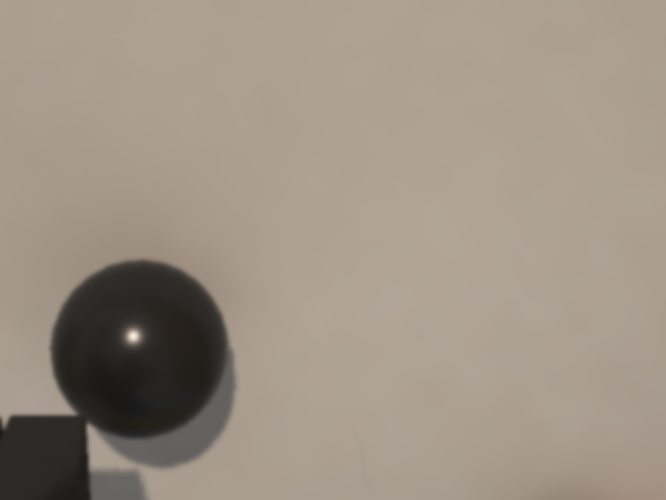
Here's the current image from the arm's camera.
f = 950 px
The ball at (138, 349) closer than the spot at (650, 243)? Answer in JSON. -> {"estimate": true}
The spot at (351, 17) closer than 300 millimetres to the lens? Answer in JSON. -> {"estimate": true}
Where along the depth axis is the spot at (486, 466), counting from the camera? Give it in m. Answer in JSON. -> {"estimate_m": 0.168}
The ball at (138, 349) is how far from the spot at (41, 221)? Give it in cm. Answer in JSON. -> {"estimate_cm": 3.2}
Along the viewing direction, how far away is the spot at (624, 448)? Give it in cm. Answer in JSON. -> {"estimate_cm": 16.9}
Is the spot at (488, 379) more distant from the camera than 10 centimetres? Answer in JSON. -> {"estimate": true}
